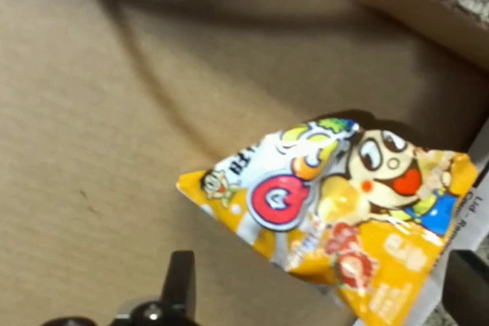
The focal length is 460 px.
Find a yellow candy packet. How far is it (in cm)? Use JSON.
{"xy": [338, 197], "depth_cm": 16.5}
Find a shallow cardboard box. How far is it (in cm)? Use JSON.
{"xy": [30, 107], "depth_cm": 18.5}
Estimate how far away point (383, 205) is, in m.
0.168
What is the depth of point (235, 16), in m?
0.180
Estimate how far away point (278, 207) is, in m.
0.162
